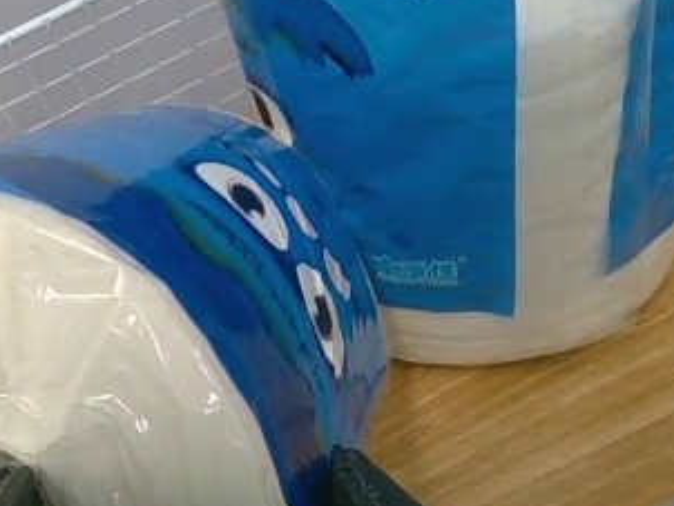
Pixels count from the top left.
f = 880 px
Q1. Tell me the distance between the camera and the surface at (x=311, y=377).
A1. 135 millimeters.

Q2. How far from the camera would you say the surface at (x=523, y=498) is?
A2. 219 millimeters.

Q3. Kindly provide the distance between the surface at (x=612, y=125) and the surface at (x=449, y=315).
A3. 66 millimeters.

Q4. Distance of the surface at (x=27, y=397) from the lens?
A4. 109 millimeters.

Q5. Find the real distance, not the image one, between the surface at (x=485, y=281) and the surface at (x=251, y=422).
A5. 109 millimeters.

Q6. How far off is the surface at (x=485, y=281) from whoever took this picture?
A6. 208 millimeters.

